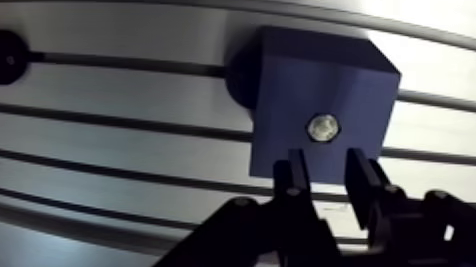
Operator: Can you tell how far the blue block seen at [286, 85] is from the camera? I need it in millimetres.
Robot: About 197 mm.
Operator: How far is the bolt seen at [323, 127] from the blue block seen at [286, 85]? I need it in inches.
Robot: About 1.3 in.
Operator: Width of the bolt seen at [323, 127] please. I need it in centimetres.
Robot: About 1.7 cm.
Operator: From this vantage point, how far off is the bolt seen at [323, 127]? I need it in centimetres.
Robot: About 20.8 cm.
